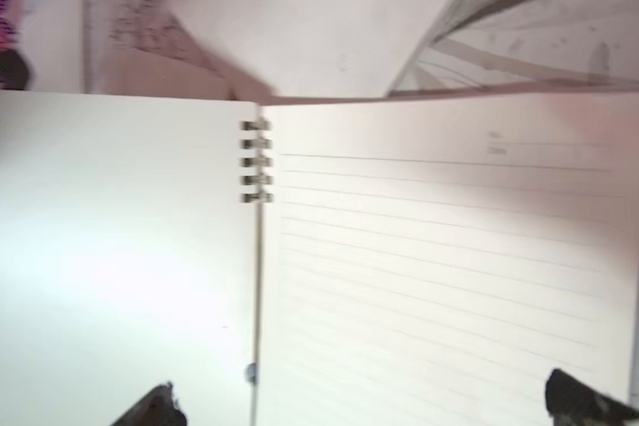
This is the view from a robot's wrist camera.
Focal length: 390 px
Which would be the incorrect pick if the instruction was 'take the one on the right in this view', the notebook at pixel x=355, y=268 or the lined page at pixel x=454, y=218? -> the notebook
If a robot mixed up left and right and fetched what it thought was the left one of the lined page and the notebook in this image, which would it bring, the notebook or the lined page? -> the lined page
